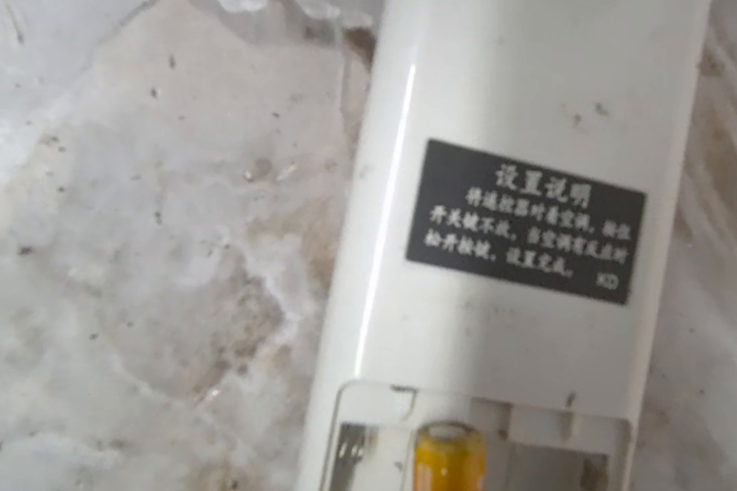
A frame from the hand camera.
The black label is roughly 1.7 centimeters across.
